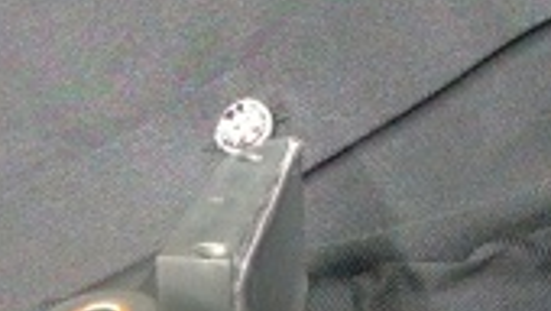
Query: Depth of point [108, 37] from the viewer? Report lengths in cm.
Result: 16.1 centimetres
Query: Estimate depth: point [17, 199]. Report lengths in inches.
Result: 5.8 inches
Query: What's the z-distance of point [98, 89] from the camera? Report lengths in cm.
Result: 15.5 centimetres
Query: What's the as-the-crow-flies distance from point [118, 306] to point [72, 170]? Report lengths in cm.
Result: 7.7 centimetres
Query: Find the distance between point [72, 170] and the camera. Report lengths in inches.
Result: 5.7 inches
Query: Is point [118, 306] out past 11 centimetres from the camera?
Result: no
